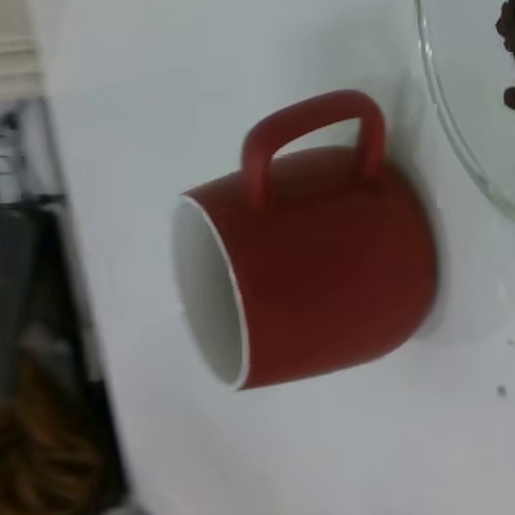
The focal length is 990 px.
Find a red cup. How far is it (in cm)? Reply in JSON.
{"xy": [304, 251], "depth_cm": 36.8}
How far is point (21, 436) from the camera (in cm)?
183.0
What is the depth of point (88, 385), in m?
1.380
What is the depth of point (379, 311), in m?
0.385
